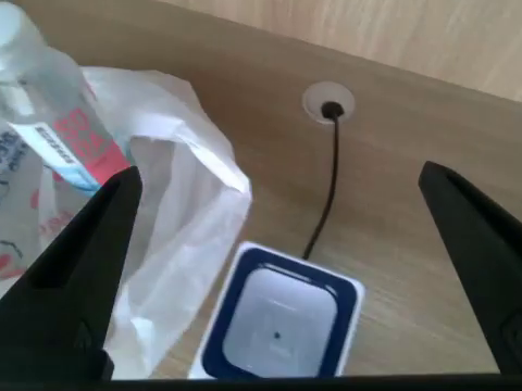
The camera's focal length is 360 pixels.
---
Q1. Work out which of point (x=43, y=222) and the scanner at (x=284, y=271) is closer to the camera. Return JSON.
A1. {"value": "scanner at (x=284, y=271)"}

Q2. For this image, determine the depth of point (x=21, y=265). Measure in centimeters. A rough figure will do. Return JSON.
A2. {"value_cm": 31}

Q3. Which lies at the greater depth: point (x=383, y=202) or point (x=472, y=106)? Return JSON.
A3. {"value": "point (x=472, y=106)"}

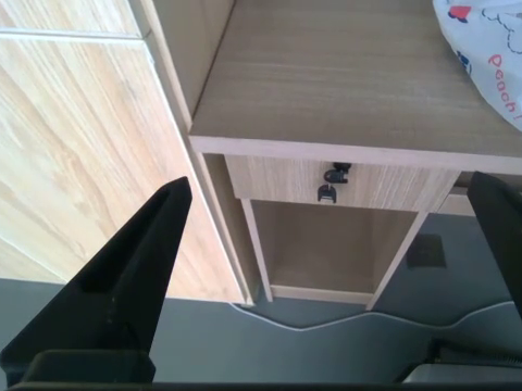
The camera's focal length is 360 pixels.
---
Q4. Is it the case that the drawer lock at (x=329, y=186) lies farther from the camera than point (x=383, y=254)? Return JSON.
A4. {"value": false}

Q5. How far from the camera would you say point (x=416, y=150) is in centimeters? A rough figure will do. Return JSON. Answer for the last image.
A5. {"value_cm": 38}

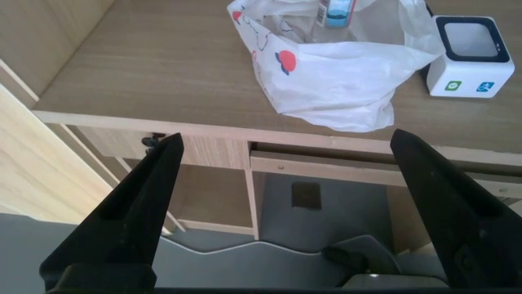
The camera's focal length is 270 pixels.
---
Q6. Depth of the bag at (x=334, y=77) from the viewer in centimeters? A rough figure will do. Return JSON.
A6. {"value_cm": 31}

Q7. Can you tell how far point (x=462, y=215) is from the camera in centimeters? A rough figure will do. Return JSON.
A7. {"value_cm": 8}

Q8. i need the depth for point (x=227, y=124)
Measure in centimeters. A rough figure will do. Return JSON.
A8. {"value_cm": 38}

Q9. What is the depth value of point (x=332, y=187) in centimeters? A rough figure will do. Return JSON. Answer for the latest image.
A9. {"value_cm": 111}

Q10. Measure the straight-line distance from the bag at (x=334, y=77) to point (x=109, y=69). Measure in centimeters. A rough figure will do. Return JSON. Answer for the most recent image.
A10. {"value_cm": 37}

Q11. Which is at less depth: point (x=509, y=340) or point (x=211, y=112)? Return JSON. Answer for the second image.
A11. {"value": "point (x=211, y=112)"}

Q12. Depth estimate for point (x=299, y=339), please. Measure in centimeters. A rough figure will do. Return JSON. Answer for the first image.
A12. {"value_cm": 24}

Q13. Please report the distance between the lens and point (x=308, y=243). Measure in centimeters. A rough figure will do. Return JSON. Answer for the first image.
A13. {"value_cm": 33}

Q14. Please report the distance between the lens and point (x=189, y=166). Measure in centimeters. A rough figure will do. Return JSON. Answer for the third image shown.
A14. {"value_cm": 102}

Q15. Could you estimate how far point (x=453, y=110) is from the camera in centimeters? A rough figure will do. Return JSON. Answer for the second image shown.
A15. {"value_cm": 41}

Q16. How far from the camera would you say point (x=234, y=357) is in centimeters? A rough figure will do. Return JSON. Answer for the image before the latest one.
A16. {"value_cm": 94}

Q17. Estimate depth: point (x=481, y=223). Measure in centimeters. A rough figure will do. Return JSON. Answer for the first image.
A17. {"value_cm": 9}

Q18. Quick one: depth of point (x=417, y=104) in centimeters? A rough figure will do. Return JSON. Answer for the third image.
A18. {"value_cm": 40}

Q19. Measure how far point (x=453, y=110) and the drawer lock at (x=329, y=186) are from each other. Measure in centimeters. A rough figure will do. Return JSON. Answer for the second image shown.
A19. {"value_cm": 17}

